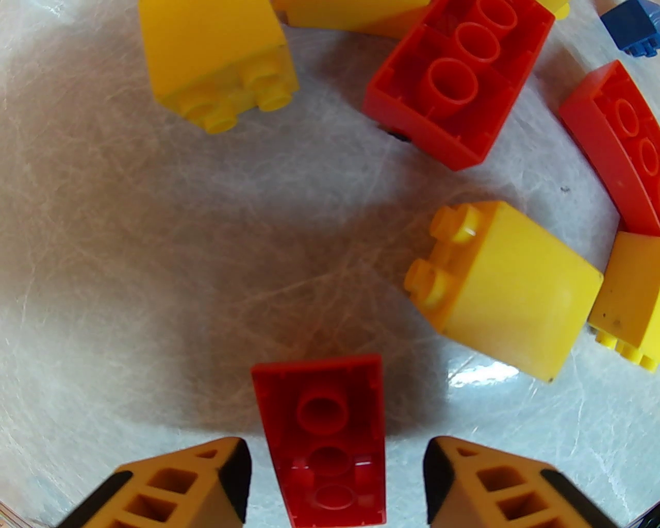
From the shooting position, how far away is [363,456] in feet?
0.281

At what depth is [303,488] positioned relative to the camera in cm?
8.9

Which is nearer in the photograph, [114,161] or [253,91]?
[253,91]

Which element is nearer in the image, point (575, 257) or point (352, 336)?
point (575, 257)

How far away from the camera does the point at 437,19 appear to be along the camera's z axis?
71 mm

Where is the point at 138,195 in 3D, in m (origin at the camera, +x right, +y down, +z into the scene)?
(-0.061, -0.026, 0.096)

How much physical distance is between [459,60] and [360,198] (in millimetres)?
49

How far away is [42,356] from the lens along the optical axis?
10.9cm

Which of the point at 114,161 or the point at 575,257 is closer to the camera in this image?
the point at 575,257

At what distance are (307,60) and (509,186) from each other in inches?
2.85

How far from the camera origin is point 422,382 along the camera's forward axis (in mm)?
105

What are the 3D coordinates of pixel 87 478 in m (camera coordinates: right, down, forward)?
(-0.128, 0.108, 0.122)

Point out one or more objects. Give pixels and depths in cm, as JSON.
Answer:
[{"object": "red oblong brick", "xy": [322, 432], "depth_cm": 8.4}]

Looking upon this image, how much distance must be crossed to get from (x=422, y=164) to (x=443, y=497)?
0.091 metres

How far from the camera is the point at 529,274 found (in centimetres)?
6.7

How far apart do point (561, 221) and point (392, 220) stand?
0.060 meters

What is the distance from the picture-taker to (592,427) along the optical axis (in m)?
0.109

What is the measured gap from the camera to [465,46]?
71 mm
